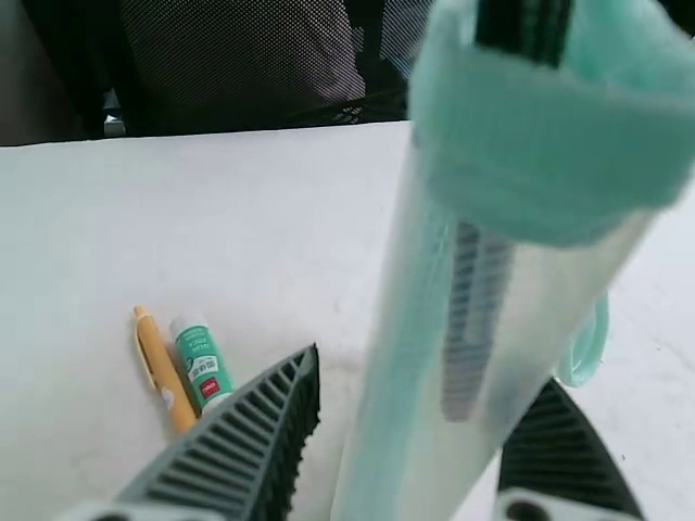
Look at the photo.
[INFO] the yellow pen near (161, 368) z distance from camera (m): 0.268
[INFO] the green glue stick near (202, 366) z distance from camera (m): 0.260
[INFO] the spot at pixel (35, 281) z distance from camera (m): 0.332
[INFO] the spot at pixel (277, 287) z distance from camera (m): 0.322
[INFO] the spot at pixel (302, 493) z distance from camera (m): 0.227
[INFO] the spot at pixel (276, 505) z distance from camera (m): 0.092
